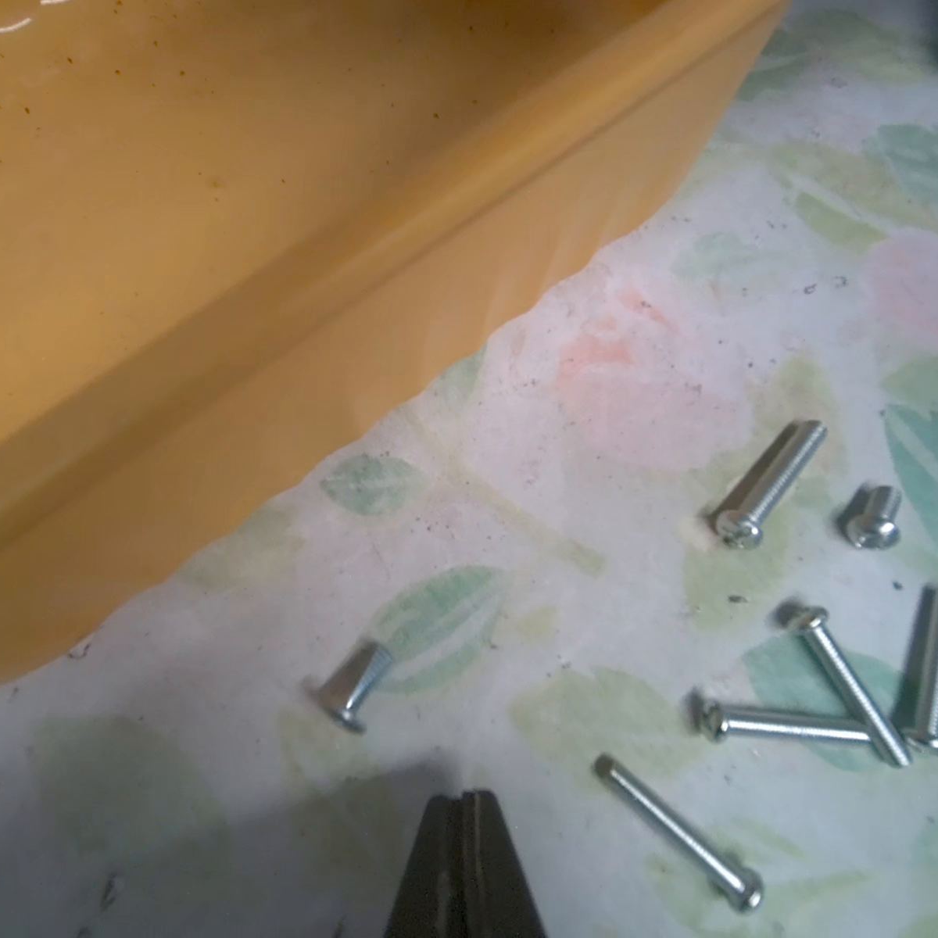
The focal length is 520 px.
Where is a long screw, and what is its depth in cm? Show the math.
Pixel: (738, 519)
Opposite edges: (727, 544), (803, 421)
Size in pixels = √((803 − 727)² + (544 − 421)²) = 145 px
Actual size ≈ 3.4 cm
Distance from the camera = focal length × actual size ÷ size in pixels = 520 × 3.4 ÷ 145 = 12.2 cm
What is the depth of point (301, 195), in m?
0.126
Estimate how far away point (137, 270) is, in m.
0.121
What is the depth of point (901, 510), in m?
0.117
